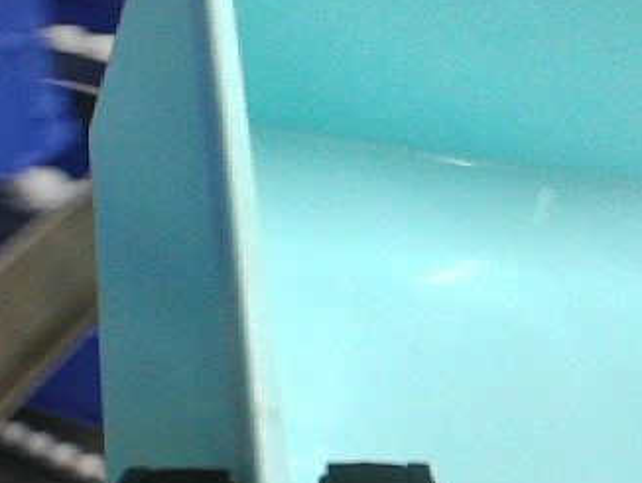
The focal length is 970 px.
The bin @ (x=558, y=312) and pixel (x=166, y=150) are 5.4 inches apart.
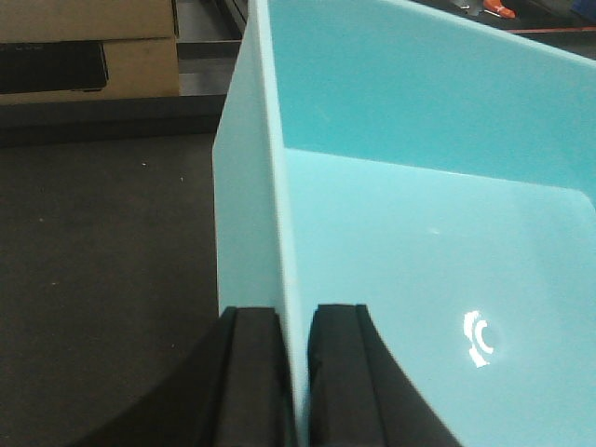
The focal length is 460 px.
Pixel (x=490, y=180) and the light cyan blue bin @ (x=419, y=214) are 2.8 inches apart.
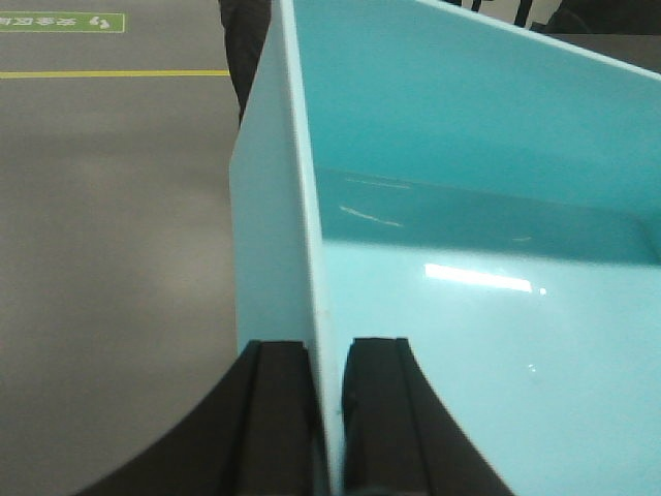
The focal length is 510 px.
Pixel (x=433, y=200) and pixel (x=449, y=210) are 0.4 inches apart.
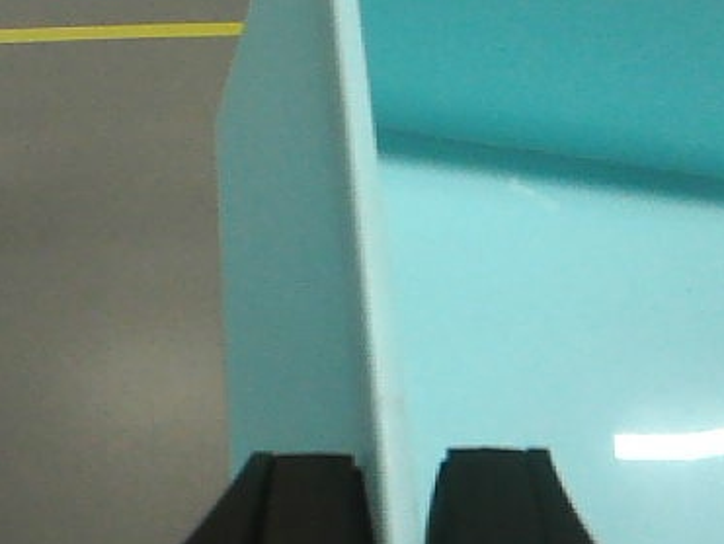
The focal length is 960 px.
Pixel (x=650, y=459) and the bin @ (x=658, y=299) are 1.8 inches apart.
